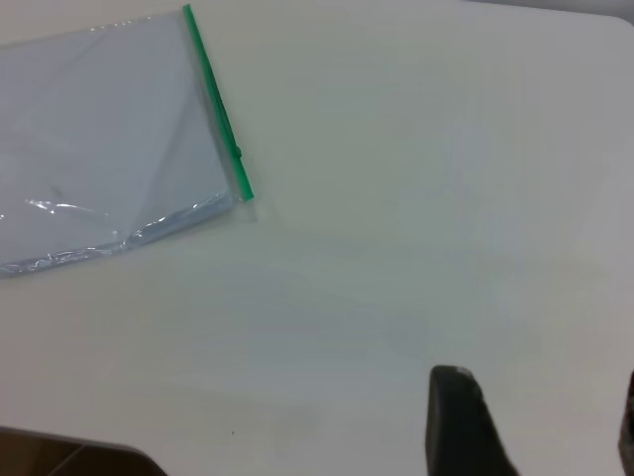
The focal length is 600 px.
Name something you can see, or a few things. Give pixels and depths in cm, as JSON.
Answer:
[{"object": "zipper", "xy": [219, 104], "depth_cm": 63.1}, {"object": "bag", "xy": [100, 139], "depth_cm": 60.7}]

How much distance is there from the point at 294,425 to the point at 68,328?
0.205 m

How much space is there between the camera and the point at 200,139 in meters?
0.608

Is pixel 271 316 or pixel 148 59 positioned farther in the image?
pixel 148 59

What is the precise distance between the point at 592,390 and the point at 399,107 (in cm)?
32.6

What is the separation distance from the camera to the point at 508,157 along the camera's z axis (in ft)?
1.967

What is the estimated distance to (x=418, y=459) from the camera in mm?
454

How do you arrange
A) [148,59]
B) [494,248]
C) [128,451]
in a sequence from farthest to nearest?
1. [148,59]
2. [494,248]
3. [128,451]

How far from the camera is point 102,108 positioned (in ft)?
2.060

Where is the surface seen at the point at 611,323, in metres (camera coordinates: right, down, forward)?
(0.251, 0.067, 0.508)

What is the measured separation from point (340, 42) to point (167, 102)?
0.205m

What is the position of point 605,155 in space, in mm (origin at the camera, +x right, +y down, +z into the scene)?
(290, -87, 601)

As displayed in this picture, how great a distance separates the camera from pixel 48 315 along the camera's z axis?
1.679 ft

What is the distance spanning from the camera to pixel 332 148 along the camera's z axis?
23.78 inches

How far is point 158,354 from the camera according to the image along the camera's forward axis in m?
0.495

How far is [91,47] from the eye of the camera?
674mm

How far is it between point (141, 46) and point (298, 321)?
37.6 cm

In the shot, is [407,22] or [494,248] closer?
[494,248]
